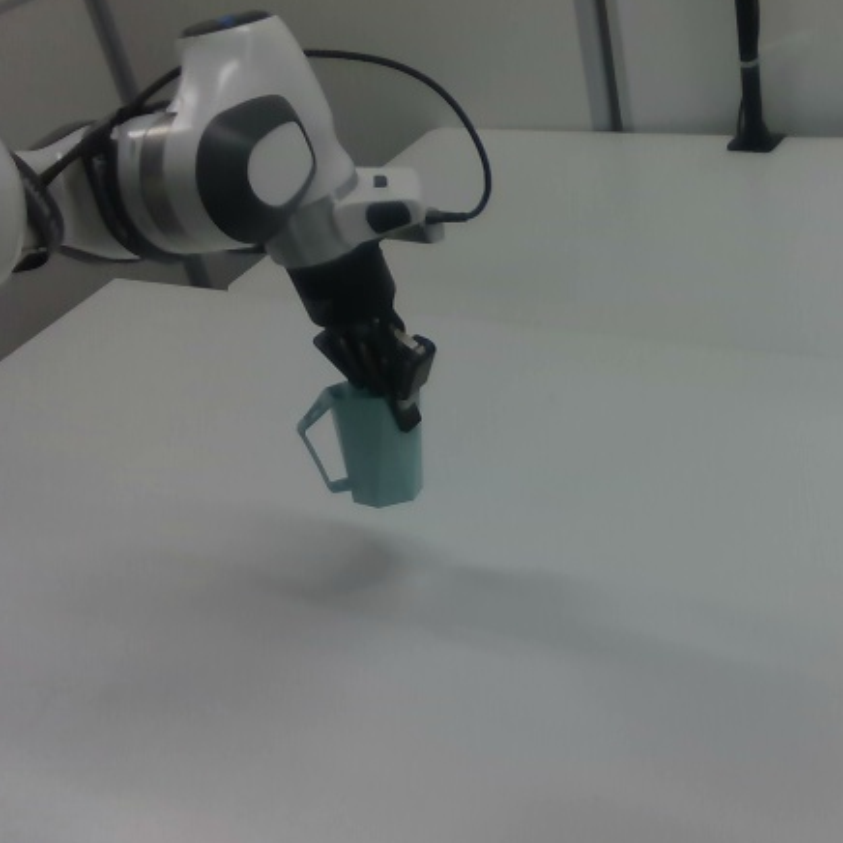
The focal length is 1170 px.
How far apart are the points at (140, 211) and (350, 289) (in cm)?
17.9
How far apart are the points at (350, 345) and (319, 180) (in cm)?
15.8
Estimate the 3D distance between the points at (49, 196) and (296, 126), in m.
0.167
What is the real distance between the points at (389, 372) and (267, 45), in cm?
28.1
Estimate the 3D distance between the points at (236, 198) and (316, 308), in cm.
17.0
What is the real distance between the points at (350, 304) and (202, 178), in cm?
18.8
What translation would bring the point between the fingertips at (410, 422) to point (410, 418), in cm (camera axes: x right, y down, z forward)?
0.3, -0.4, -1.9
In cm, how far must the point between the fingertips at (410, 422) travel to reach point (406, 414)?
2.0
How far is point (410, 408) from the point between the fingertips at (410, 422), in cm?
2.6
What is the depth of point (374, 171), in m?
0.919
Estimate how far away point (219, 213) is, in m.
0.759
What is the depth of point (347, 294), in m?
0.908
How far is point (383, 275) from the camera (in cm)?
92.6
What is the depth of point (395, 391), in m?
0.982
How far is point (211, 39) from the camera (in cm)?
79.3
